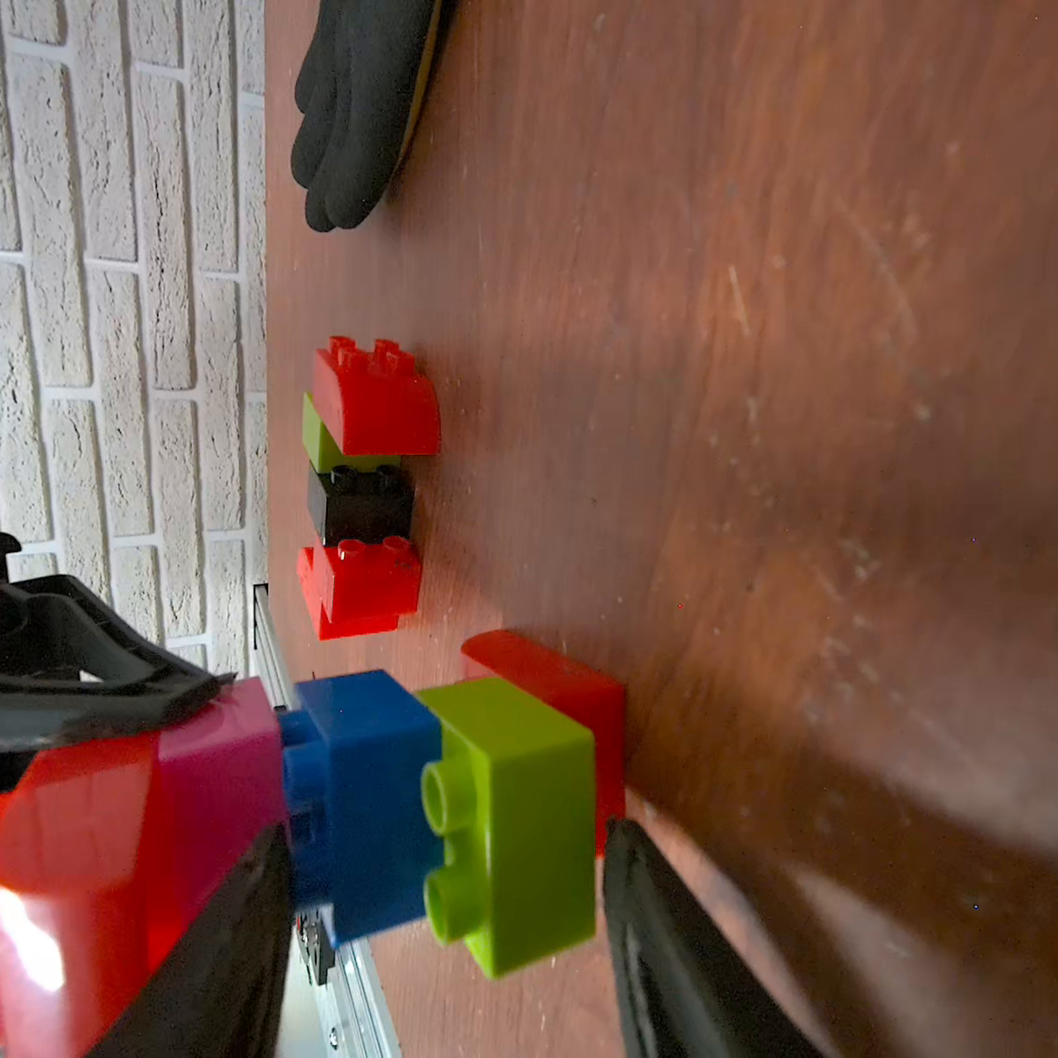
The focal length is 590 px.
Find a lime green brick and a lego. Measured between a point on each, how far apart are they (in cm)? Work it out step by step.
Lime green brick: at (511, 784), depth ~ 8.9 cm
Lego: at (364, 736), depth ~ 9.6 cm
Offset across the image ~ 2.3 cm
Depth offset = 9.6 - 8.9 = 0.7 cm
Distance = sqrt(offset across the image**2 + depth offset**2) = sqrt(2.3**2 + 0.7**2) = 2.4 cm
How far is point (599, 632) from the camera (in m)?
0.115
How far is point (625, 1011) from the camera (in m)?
0.088
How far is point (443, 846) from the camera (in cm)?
9.9
